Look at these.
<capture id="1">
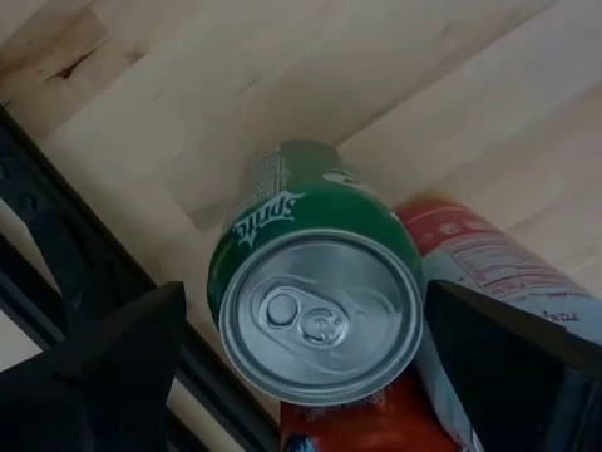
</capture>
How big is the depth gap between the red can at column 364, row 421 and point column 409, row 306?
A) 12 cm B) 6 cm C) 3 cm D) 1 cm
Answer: C
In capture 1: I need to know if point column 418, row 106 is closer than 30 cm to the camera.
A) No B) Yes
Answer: B
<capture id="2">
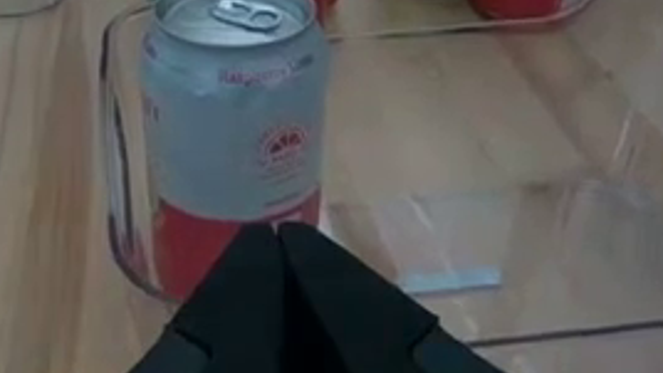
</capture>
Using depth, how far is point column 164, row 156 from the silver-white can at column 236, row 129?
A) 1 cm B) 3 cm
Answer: B
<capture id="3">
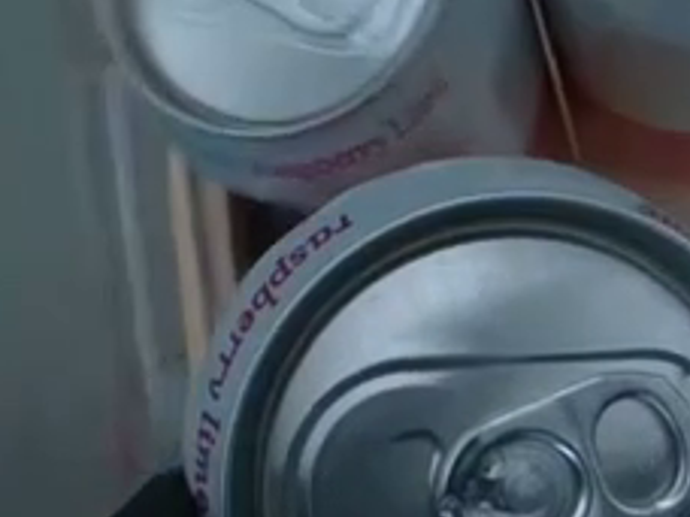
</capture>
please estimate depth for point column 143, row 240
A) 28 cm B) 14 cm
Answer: A
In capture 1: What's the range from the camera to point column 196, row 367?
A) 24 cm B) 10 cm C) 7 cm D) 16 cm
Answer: A
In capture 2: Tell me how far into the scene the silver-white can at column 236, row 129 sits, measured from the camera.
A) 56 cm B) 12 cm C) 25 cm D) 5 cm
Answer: C
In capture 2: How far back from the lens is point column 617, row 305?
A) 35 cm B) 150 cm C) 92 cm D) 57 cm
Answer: A
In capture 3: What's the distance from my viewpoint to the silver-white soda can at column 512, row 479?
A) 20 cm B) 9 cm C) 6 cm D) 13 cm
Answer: B
